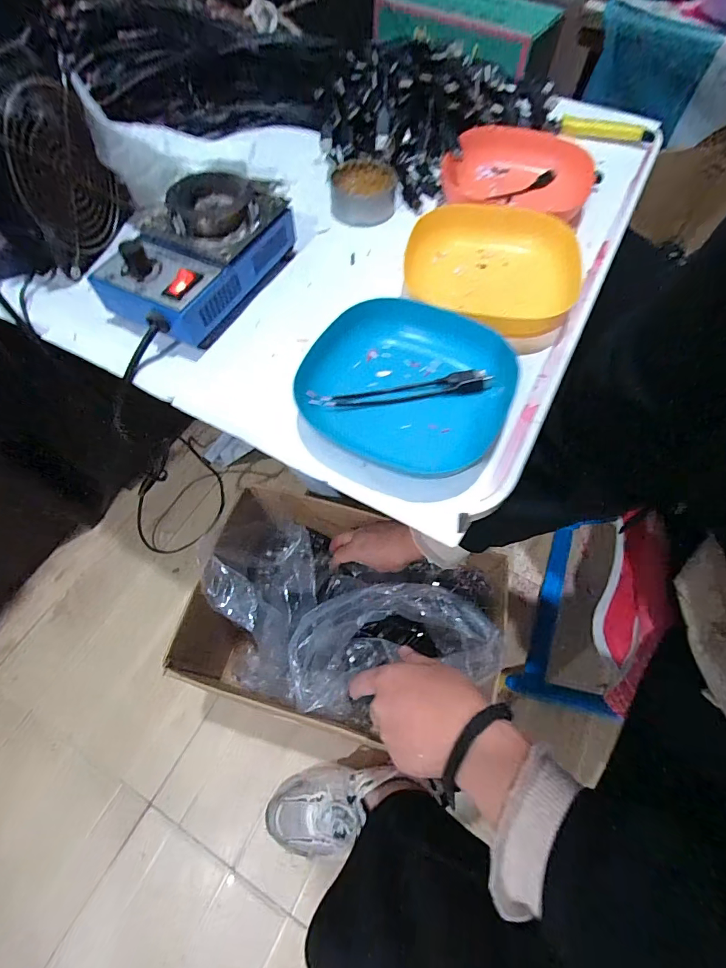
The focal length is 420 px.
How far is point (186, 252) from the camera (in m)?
0.321
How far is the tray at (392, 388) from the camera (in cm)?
30.4
